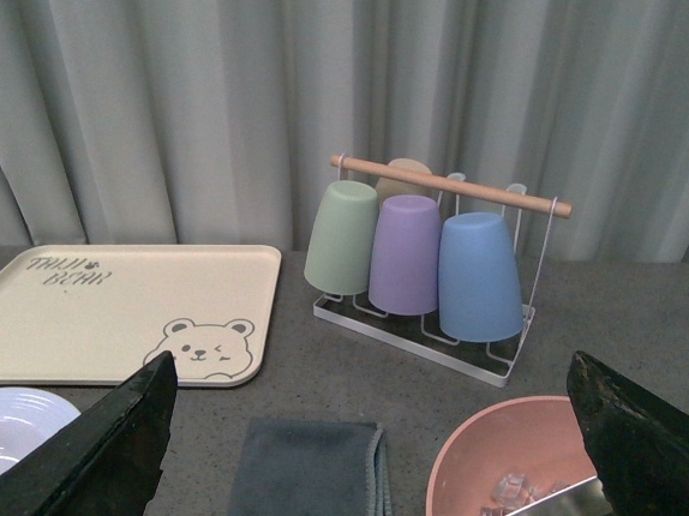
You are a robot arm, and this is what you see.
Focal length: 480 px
Operator: How far must the end effector move forward until its tips are level with the grey cloth at pixel 311,478? Answer in a sentence.
Robot: Looking down the gripper's axis, the fingertips are behind the grey cloth at pixel 311,478 by 6.4 in.
Operator: How far are you from the pink bowl at pixel 529,436? Measure from the fingertips. Reply in plain English.
Robot: Distance from the fingertips to the pink bowl at pixel 529,436: 11.7 in.
Operator: How far are the tips of the gripper jaws from the purple cup at pixel 407,239? Answer in a sentence.
Robot: The gap between the jaw tips and the purple cup at pixel 407,239 is about 14.3 in.
